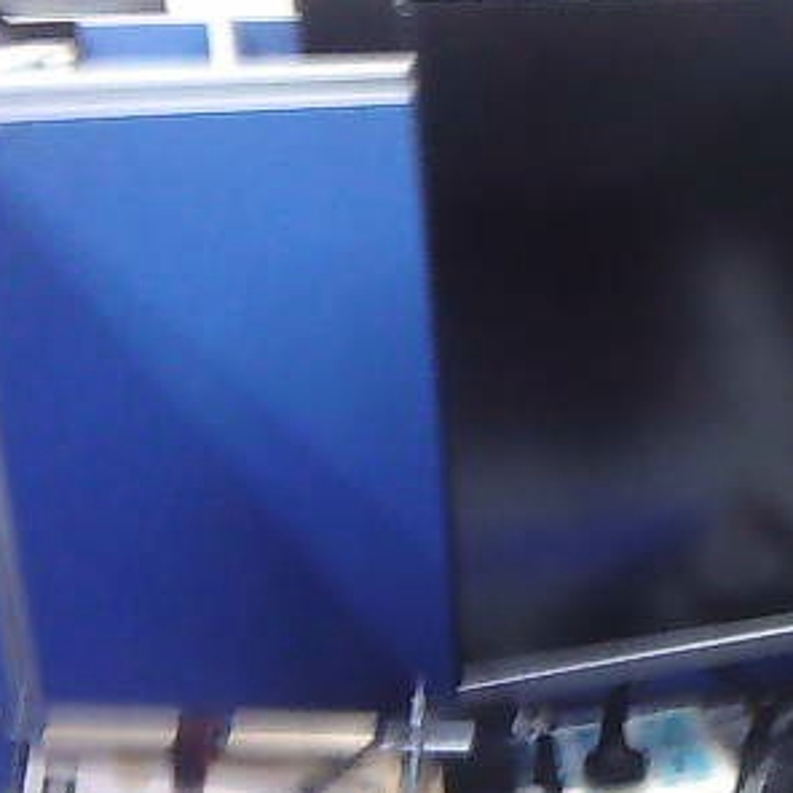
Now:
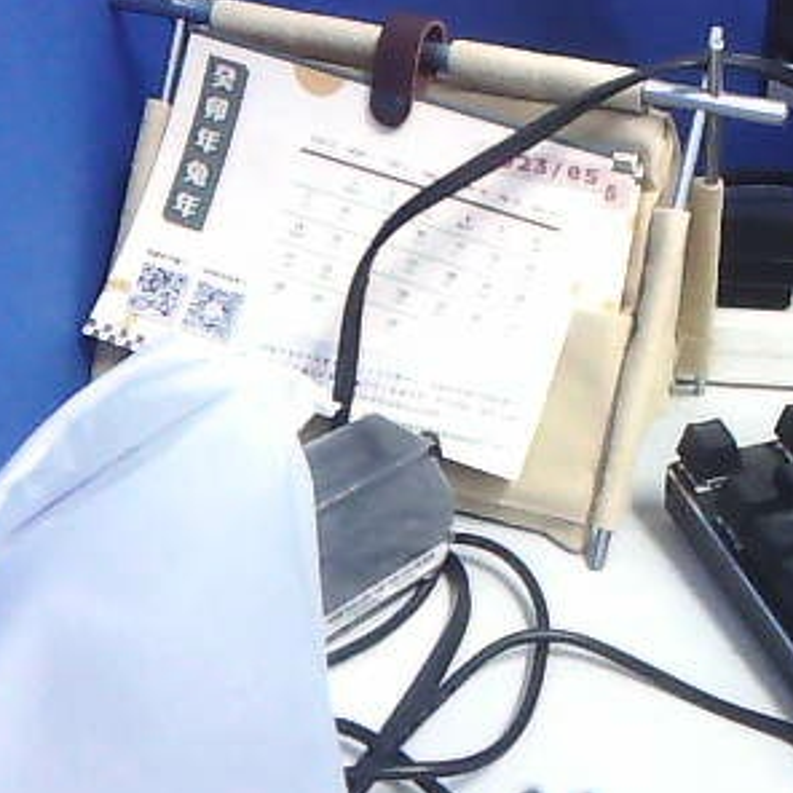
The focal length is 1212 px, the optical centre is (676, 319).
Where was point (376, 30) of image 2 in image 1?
[172, 733]
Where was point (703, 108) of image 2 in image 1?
[416, 753]
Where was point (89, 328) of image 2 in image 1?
out of view
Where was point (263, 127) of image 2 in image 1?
out of view
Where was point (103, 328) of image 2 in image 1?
out of view
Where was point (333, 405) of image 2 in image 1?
out of view
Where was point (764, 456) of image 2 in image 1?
out of view
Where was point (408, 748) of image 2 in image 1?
out of view
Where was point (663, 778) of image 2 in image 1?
out of view
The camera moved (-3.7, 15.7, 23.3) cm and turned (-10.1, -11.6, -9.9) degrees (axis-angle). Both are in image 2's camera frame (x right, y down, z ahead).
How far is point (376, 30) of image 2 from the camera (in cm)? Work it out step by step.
In image 1: (172, 733)
Lens distortion: small
Corrected for the turn = (172, 733) rotated by (10.1, 11.6, 9.9) degrees = (414, 426)
Parallax in y = 426 − 30 = 396 px
Pixels from centre = 426 − 319 = 107 px
Depth = (focal length × move down − pixels from centre × move ahead) ÷ parallax = (1212 × 15.7 − 107 × 23.3) ÷ 396 = (19028.4 − 2493.1) ÷ 396 = 16535.3 ÷ 396 = 41.8 cm
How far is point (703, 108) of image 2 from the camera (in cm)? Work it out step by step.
In image 1: (416, 753)
Lens distortion: small
Corrected for the turn = (416, 753) rotated by (10.1, 11.6, 9.9) degrees = (622, 490)
Parallax in y = 490 − 108 = 382 px
Pixels from centre = 490 − 319 = 171 px
Depth = (focal length × move down − pixels from centre × move ahead) ÷ parallax = (1212 × 15.7 − 171 × 23.3) ÷ 382 = (19028.4 − 3984.3) ÷ 382 = 15044.1 ÷ 382 = 39.4 cm
